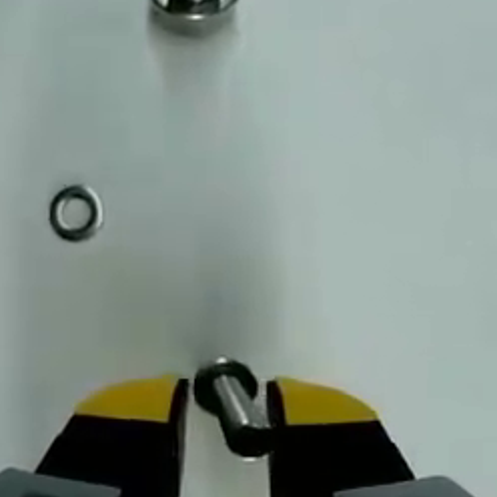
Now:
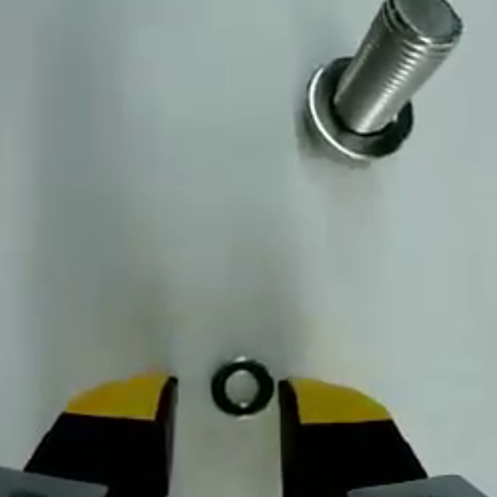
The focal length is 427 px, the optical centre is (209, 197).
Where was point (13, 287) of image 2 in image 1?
out of view
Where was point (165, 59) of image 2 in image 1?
out of view
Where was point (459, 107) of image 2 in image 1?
out of view
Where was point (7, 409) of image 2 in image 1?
out of view
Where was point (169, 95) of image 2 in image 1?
out of view
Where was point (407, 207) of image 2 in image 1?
[244, 70]
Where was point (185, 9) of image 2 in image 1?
out of view
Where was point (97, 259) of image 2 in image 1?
out of view
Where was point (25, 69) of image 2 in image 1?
out of view
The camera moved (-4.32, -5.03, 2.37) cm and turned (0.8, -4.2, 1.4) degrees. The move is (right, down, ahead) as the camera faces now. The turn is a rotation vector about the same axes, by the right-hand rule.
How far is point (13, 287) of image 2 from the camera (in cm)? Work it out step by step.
Match in image 1: out of view, so can't triangulate
Depth ≈ 13.0 cm
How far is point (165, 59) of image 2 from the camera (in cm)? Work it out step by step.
Match in image 1: out of view, so can't triangulate
Depth ≈ 14.8 cm
